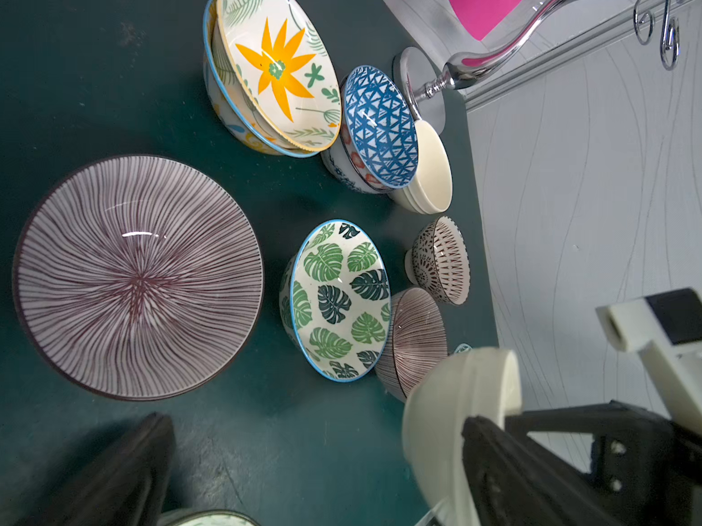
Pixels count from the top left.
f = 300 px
Q: Is the blue-rimmed bowl seen at (333, 298) within a radius of 0.11m around the gripper fingertips?
1) No 2) Yes
A: 1)
Q: from the fingertips, is the striped bowl seen at (138, 266) under 0.32m away
1) No 2) Yes
A: 2)
Q: how far left or right do the fingers have to go to be in line with the pink-striped bowl seen at (415, 349)
1) right 0.113m 2) left 0.113m
A: 1)
Q: would 0.09m of forward travel leave the gripper short of the pink-striped bowl seen at (415, 349)
1) No 2) Yes
A: 2)
